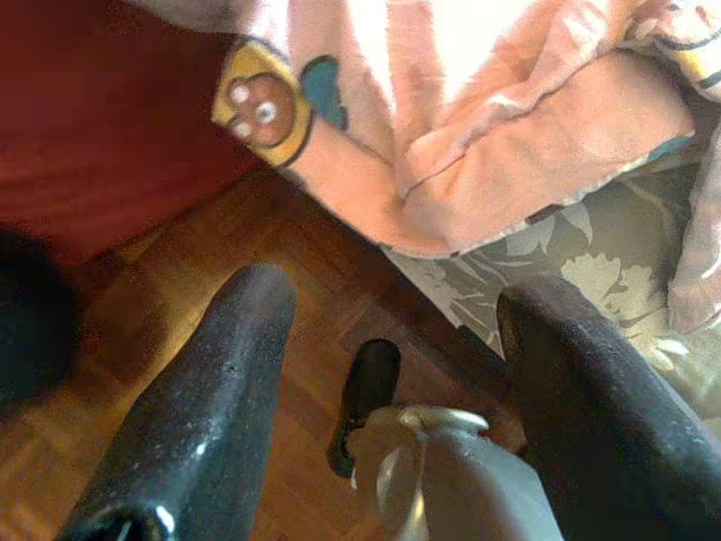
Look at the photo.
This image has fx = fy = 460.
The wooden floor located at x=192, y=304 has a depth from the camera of 683 millimeters.
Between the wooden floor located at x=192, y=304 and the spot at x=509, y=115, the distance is 573 millimeters.
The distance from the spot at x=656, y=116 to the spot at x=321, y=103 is 181 millimeters.
